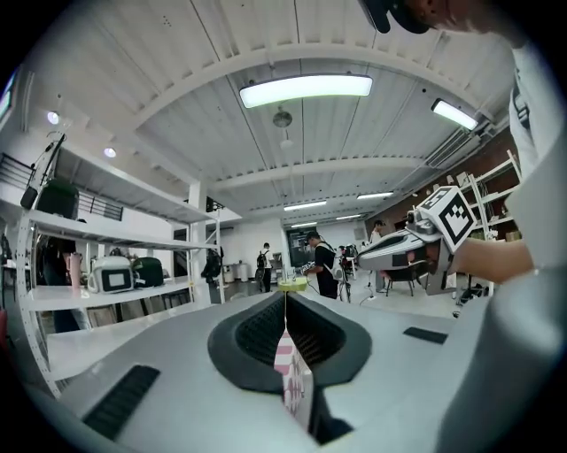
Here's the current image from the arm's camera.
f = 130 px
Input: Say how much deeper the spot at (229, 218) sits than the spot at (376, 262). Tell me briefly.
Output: Estimated 4.35 m.
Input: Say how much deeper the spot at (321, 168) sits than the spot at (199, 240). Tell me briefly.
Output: Estimated 0.45 m.
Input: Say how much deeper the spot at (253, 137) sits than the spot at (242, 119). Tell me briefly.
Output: Estimated 0.33 m.
